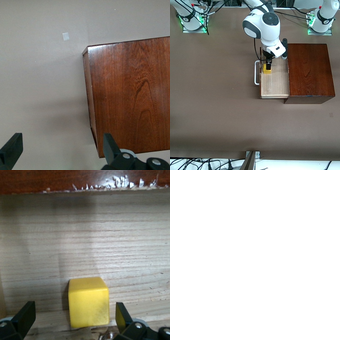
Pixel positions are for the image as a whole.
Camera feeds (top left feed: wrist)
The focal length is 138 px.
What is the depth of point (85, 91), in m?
0.607
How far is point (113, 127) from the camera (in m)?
0.414
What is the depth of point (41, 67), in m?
0.592
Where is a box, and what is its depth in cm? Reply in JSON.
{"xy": [134, 96], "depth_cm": 40.0}
